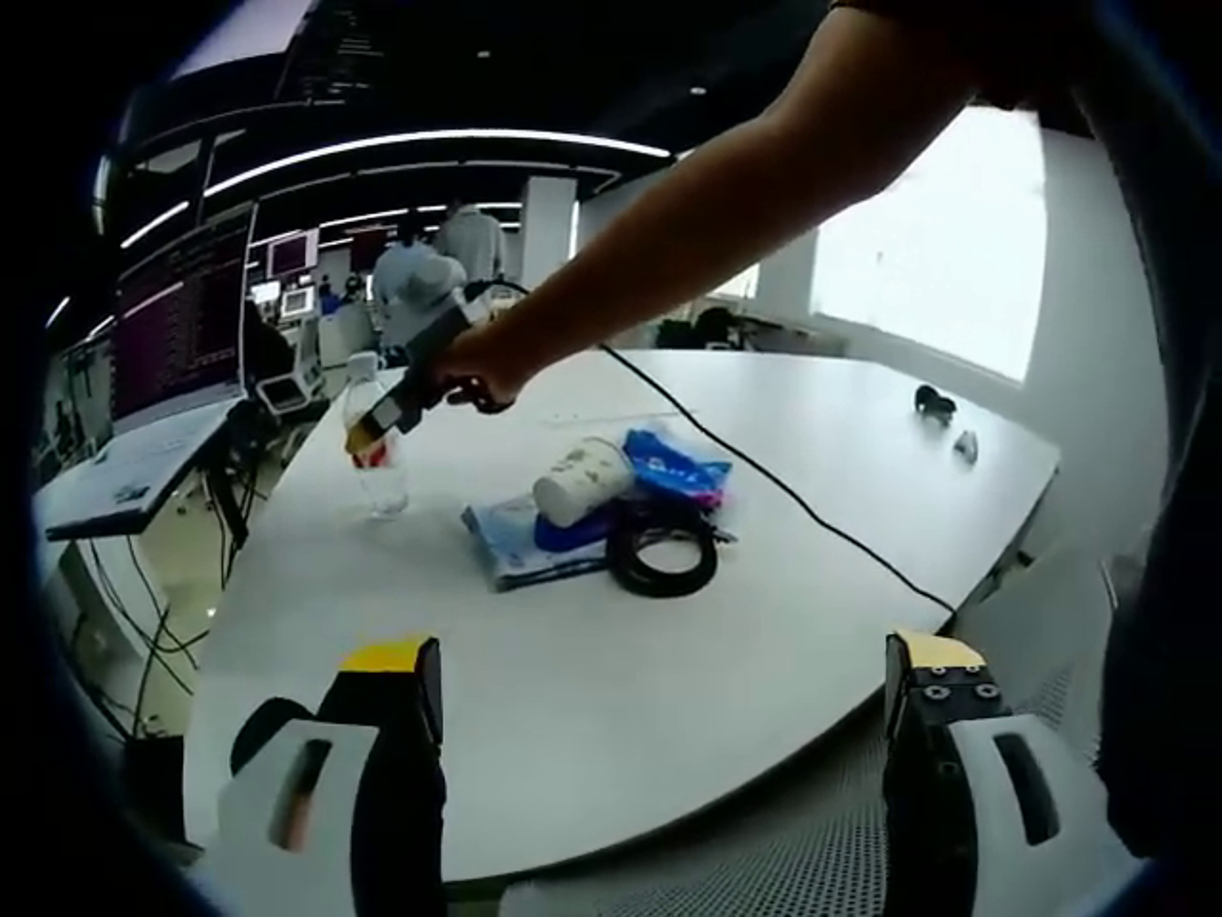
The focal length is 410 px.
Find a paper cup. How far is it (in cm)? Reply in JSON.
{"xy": [583, 482], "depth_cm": 36.4}
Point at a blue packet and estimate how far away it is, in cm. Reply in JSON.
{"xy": [678, 465], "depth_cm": 46.4}
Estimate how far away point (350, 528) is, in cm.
35.4
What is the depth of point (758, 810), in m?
0.168
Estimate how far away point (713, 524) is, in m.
0.433
